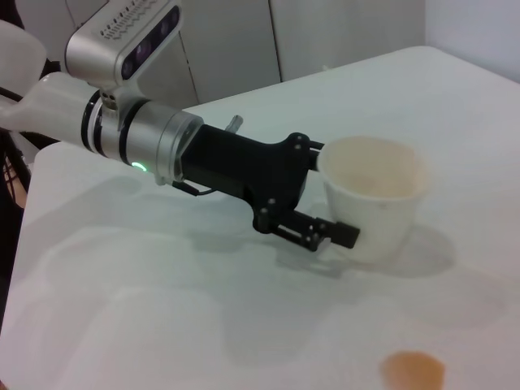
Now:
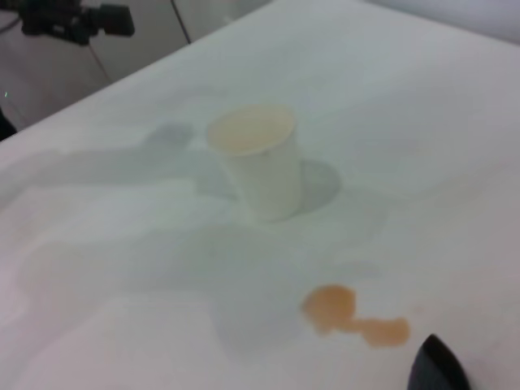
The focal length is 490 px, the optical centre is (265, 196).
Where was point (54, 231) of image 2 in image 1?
[131, 223]
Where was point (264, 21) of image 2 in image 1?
[374, 70]
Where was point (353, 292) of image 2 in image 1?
[443, 367]
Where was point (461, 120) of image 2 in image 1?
out of view
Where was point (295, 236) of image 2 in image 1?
[381, 288]
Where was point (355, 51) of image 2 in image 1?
[469, 116]
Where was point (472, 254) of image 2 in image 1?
out of view
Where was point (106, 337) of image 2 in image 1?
[163, 343]
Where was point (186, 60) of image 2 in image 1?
[289, 91]
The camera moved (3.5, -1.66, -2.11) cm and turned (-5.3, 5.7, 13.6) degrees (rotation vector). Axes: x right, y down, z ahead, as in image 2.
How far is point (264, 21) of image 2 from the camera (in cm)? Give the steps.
In image 1: (374, 70)
Lens distortion: small
Without the rotation = (374, 70) rotated by (5.3, -5.7, -13.6) degrees = (288, 6)
Shift in x = 288 - 264 = 24 px
Pixels from centre = 288 - 265 = 23 px
Depth = (focal length · move right - pixels from centre · move ahead) / shift = (490 · 3.5 - 23 · (-2.11)) / 24 = (1715 - (-48.53)) / 24 = 1763.53 / 24 = 73.5 cm
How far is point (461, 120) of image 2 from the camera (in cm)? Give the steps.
In image 1: out of view, so can't triangulate
Depth by eye ≈ 45.9 cm
